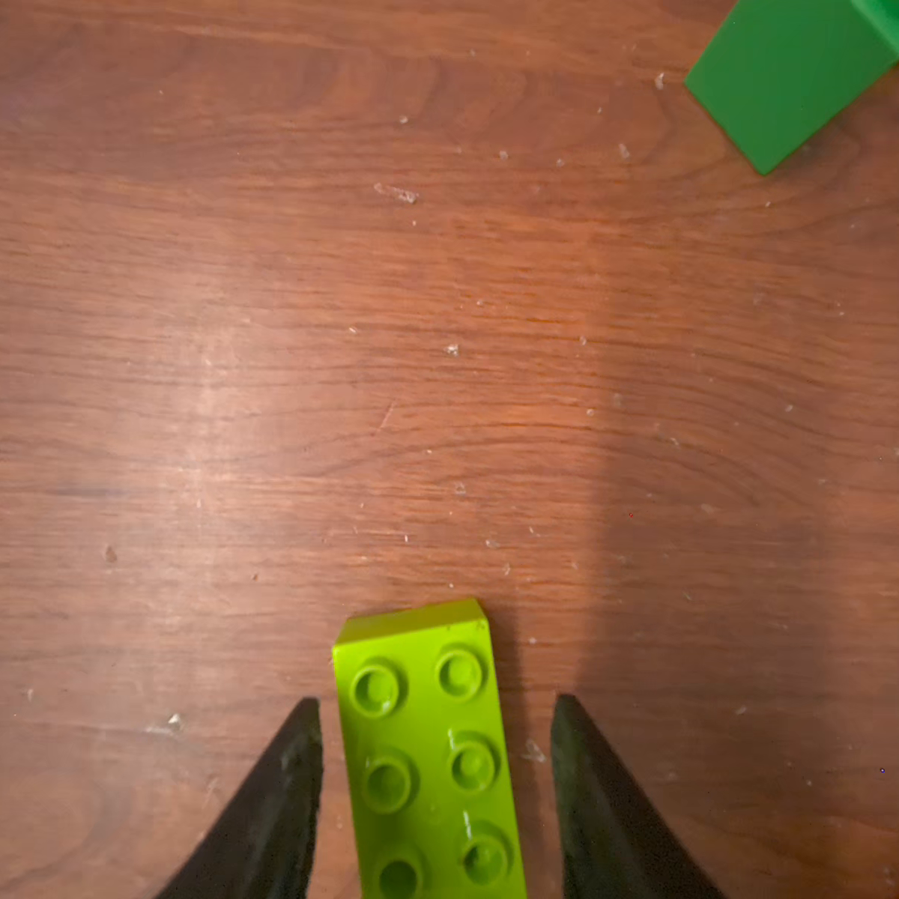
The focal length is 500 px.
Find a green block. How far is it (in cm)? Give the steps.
Location: (428, 769)
Endpoints: (347, 767), (505, 748)
Size in pixels = sqrt((505 - 347)**2 + (767 - 748)**2) = 159 px
Real size ~ 2.9 cm
Depth = focal length * real size / size in pixels = 500 * 2.9 / 159 = 9.1 cm
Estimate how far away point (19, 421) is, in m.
0.11
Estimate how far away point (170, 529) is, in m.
0.11
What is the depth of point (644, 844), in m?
0.06
